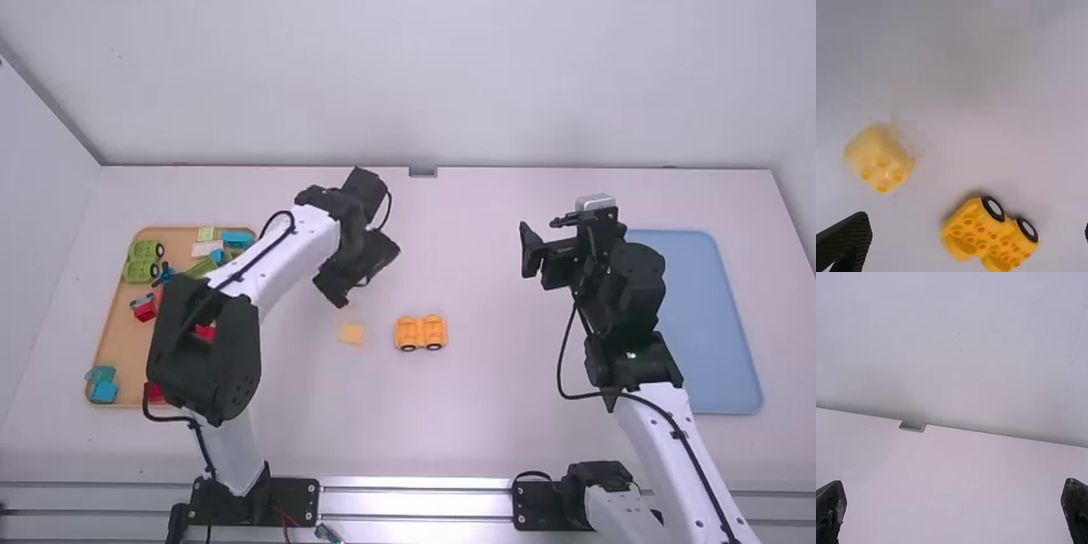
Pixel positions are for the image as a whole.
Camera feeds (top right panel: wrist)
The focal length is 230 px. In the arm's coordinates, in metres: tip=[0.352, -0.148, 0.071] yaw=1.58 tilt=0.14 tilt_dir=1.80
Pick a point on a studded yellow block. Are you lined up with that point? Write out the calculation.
Studded yellow block: pixel (881, 162)
Spot straight below the gripper: (962, 132)
Error right in the picture ≈ -0.061 m
Error up in the picture ≈ -0.012 m
Picture right, in the arm's axes = (cos(yaw), sin(yaw)) = (cos(1.58), sin(1.58)) = (-0.009, 1.000)
Picture up, in the arm's axes = (-sin(yaw), cos(yaw)) = (-1.000, -0.009)
Move = error right · picture right + error up · picture up = -0.061 · (-0.009, 1.000) + (-0.012) · (-1.000, -0.009) = (0.013, -0.061) m
Target = tip + move = (0.352, -0.148) + (0.013, -0.061) = (0.365, -0.209) m
Distance to move = √(0.013² + (-0.061)²) = 0.062 m
Lined up (within 0.02 m)? 0.062 ≥ 0.02, so no
